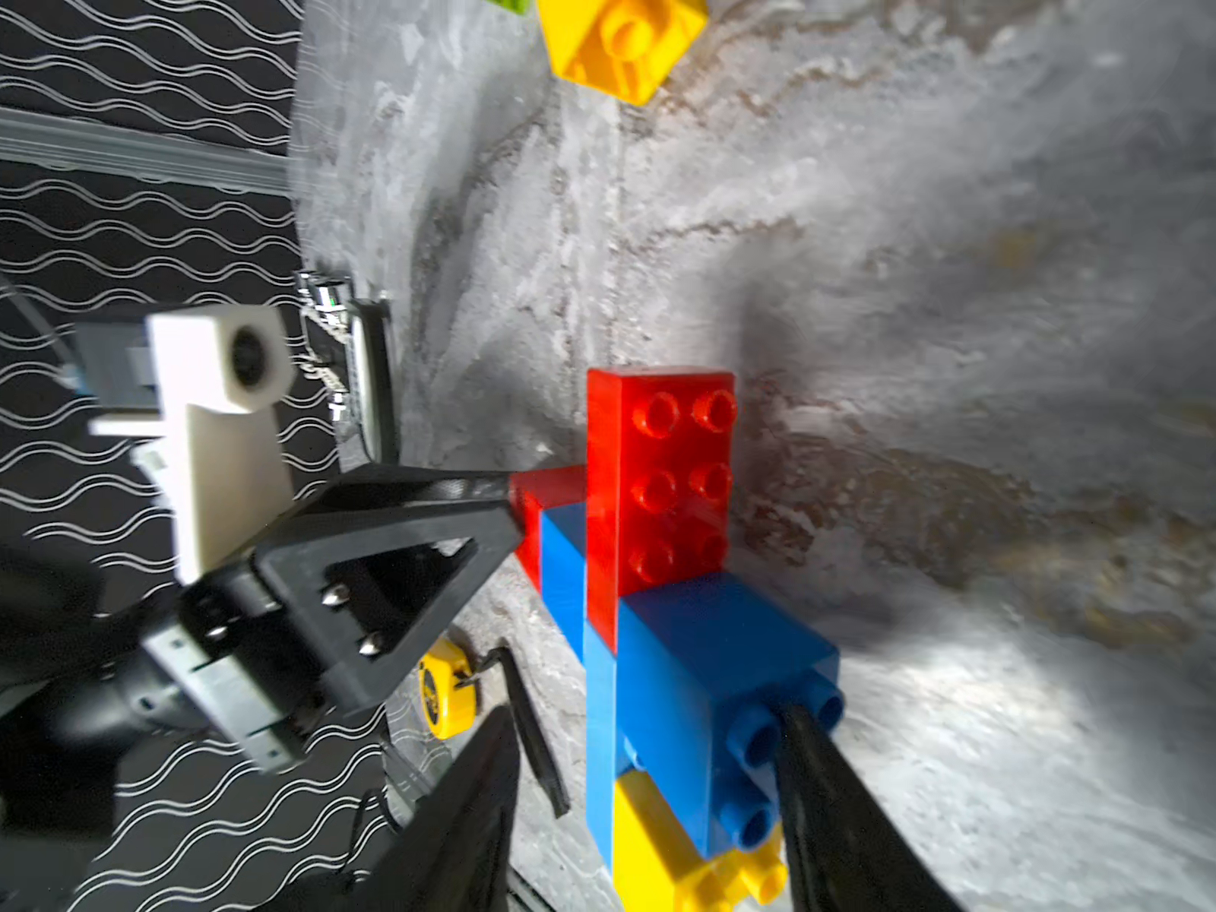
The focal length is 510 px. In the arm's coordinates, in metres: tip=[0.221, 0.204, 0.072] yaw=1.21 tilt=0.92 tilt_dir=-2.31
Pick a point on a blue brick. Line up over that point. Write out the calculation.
Blue brick: at (698, 656)
Going straight down, the gripper lands at: (679, 721)
Error right in the picture ≈ 0.000 m
Error up in the picture ≈ 0.011 m
Picture right, in the arm's axes = (cos(yaw), sin(yaw)) = (cos(1.21), sin(1.21)) = (0.353, 0.936)
Picture up, in the arm's axes = (-sin(yaw), cos(yaw)) = (-0.936, 0.353)
Move = error right * picture right + error up * picture up = 0.000 * (0.353, 0.936) + 0.011 * (-0.936, 0.353) = (-0.010, 0.004) m
Target = tip + move = (0.221, 0.204) + (-0.010, 0.004) = (0.211, 0.208) m
Length of the move = sqrt((-0.010)^2 + 0.004^2) = 0.011 m
Lined up before moving (within 0.02 m)? 0.011 < 0.02, so yes
